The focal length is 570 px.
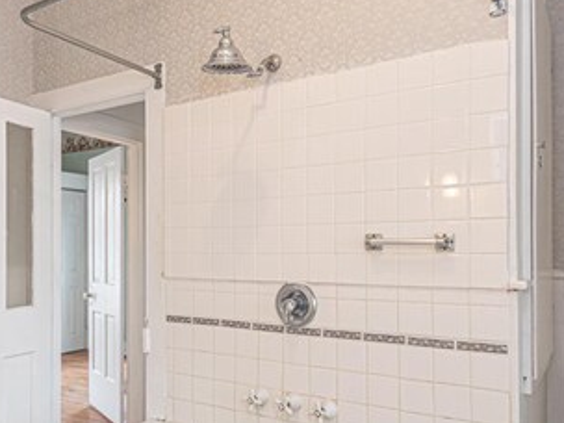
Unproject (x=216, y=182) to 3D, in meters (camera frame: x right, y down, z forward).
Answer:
(-0.29, -0.12, 2.41)

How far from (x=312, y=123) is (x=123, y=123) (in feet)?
5.64

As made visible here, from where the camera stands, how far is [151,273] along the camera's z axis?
2575mm

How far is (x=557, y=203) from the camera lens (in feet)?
8.94

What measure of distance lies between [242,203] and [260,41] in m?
0.66

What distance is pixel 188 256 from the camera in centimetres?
247

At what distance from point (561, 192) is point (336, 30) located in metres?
1.31

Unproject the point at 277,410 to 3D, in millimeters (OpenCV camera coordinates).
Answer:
(-24, 790, 2196)

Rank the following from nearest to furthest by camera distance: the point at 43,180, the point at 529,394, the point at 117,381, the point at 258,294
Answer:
the point at 529,394
the point at 258,294
the point at 43,180
the point at 117,381

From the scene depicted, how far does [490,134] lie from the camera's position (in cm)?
190

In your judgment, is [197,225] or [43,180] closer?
[197,225]

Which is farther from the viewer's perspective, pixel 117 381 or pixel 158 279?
pixel 117 381

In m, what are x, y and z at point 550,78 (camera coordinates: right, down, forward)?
(1.12, -0.55, 2.60)

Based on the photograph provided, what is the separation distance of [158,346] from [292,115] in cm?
118

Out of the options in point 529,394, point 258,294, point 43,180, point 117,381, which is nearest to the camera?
point 529,394

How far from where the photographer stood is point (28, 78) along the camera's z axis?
312 cm

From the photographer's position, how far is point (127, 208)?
12.0 ft

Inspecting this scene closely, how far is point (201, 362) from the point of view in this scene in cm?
239

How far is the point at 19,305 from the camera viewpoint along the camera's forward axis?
280cm

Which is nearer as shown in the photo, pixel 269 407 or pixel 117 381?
pixel 269 407

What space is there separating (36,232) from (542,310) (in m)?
2.37

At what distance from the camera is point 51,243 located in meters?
2.97

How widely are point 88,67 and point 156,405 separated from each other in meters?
1.74
